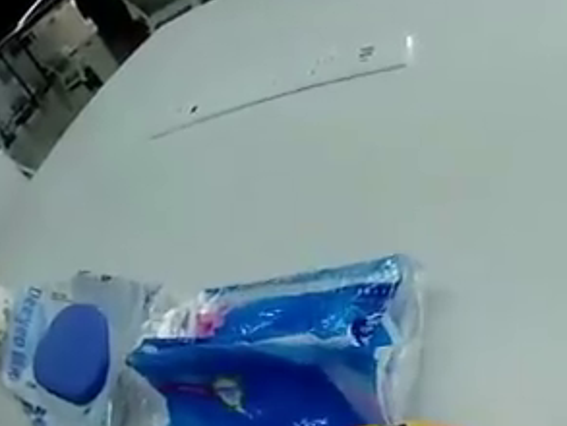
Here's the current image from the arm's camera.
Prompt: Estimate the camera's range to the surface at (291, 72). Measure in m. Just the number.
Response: 0.400

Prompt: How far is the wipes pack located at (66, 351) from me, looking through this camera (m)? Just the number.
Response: 0.231

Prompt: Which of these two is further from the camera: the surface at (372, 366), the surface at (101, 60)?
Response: surface at (101, 60)

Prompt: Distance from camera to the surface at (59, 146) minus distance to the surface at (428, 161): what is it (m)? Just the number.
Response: 0.546

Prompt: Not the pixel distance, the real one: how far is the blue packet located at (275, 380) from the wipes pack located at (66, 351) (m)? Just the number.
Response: 0.167

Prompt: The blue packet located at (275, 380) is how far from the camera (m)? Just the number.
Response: 0.146

